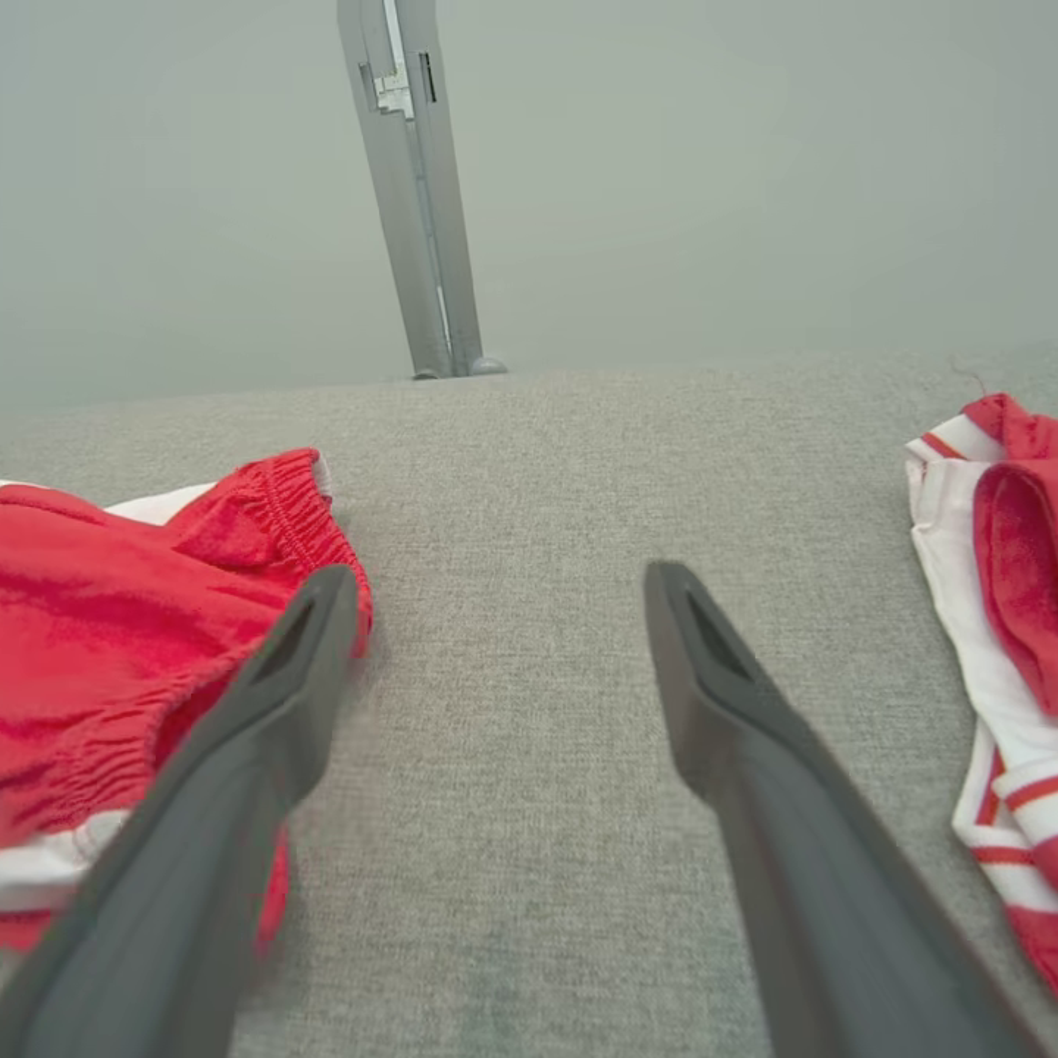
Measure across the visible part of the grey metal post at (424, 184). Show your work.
Physical size ≈ 7.3 cm
Edges: (375, 194), (457, 179)
Size in pixels = √((457 − 375)² + (194 − 179)²) = 83 px
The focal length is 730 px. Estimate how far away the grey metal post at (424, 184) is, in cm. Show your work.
Depth = focal length × physical size ÷ size in pixels = 730 × 7.3 ÷ 83 = 64.2 cm
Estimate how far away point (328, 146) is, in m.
0.614
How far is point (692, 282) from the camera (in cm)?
64.8
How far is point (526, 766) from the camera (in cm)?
18.7
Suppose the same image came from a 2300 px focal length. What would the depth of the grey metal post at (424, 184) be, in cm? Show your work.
Depth = focal length × physical size ÷ size in pixels = 2300 × 7.3 ÷ 83 = 202.3 cm
